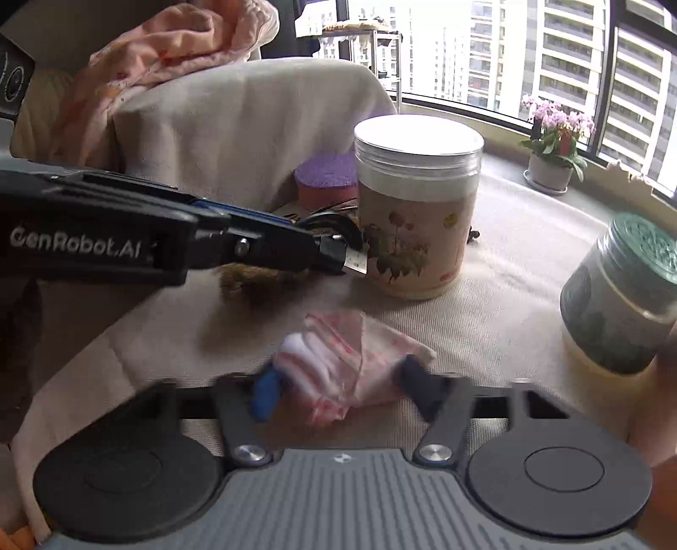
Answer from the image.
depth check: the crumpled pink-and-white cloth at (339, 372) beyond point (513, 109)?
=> Nope.
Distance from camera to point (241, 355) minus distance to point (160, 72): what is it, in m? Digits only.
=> -0.133
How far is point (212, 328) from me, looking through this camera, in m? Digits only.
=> 0.194
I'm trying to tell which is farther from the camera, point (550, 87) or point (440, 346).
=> point (550, 87)
